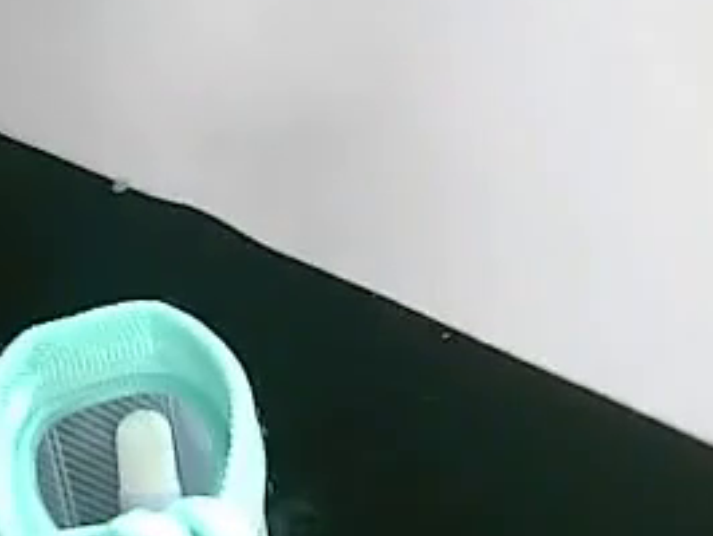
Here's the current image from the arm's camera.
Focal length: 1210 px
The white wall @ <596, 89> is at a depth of 516 millimeters.
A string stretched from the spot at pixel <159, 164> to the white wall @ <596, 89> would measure 245 millimeters.
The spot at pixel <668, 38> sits 491 millimeters from the camera.
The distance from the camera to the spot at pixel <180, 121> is 628 millimeters.
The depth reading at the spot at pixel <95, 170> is 674 millimeters.
